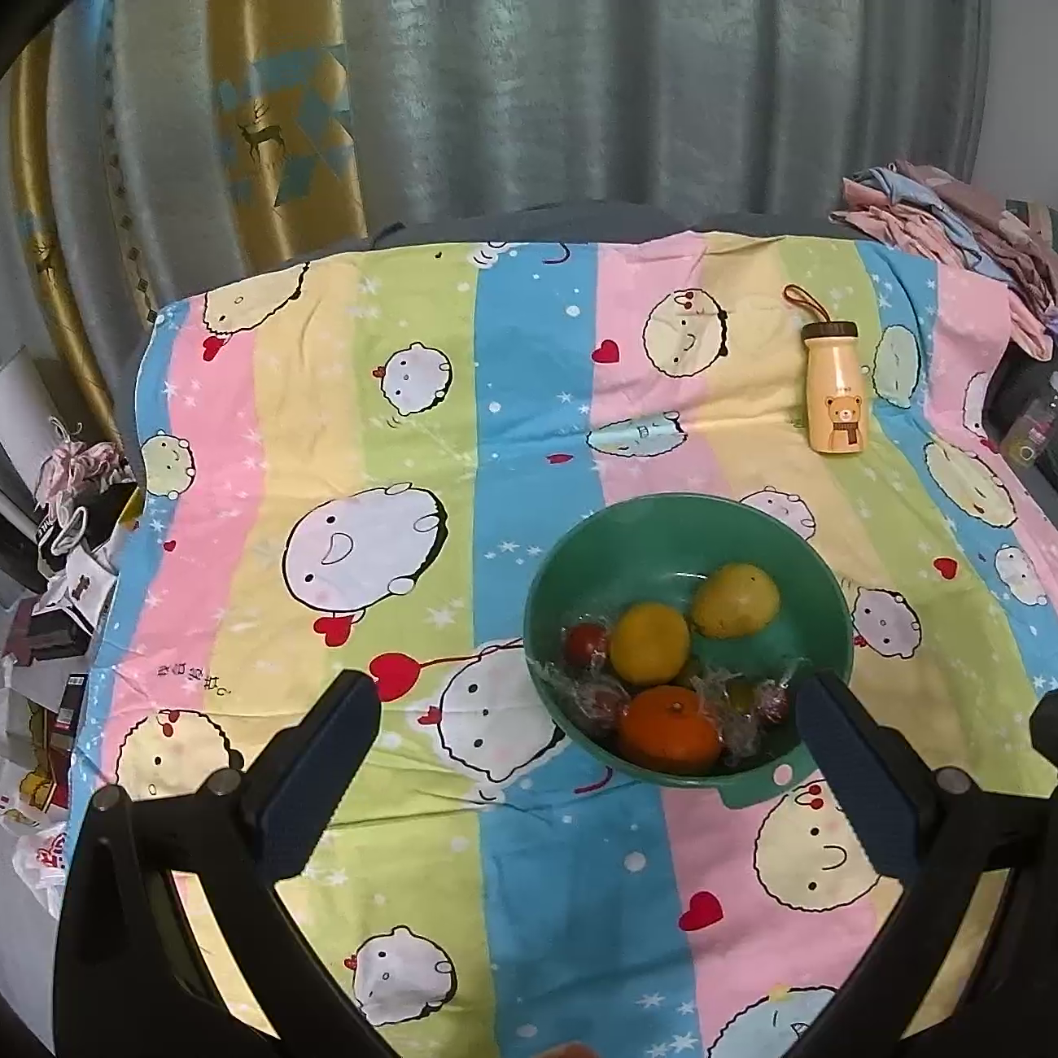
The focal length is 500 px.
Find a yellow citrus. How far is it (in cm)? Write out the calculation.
Location: (649, 642)
Opposite edges: (608, 644), (690, 644)
Apparent span = 690 - 608 = 82 px
Physical span ~ 5.5 cm
Depth = focal length * physical span / apparent span = 500 * 5.5 / 82 = 33.5 cm
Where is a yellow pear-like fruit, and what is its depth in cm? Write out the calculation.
Location: (735, 601)
Opposite edges: (735, 562), (735, 638)
Apparent span = 638 - 562 = 76 px
Physical span ~ 5.4 cm
Depth = focal length * physical span / apparent span = 500 * 5.4 / 76 = 35.5 cm
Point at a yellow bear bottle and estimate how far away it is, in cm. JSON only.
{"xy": [834, 386], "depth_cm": 45.9}
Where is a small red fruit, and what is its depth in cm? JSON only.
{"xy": [588, 642], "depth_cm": 33.9}
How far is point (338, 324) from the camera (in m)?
0.425
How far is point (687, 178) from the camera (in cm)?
76.4
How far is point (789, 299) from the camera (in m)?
0.475
